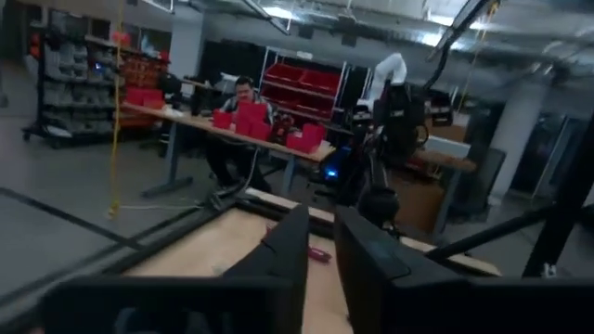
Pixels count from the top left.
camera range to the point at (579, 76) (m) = 4.29
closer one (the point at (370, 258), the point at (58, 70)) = point at (370, 258)
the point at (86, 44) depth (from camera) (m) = 3.65
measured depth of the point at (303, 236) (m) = 0.08
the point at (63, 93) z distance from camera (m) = 3.60
